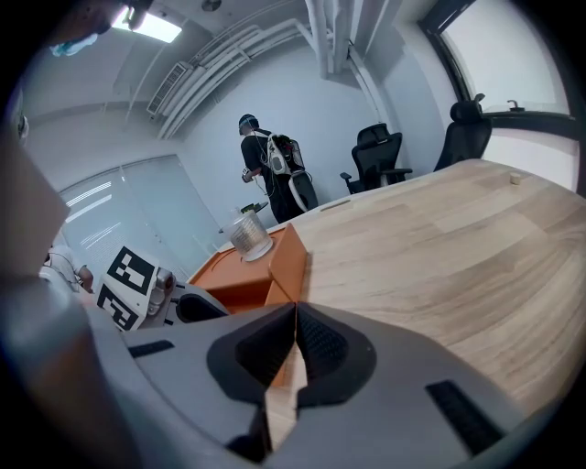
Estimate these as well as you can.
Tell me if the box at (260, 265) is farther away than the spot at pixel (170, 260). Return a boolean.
False
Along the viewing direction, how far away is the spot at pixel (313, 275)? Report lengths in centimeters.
24cm.
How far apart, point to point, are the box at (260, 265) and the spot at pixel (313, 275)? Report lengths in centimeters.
9cm.
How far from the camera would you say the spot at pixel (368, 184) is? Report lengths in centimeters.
123cm.
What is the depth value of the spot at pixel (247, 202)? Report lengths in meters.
2.21m.
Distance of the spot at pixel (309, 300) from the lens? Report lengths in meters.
0.19m.
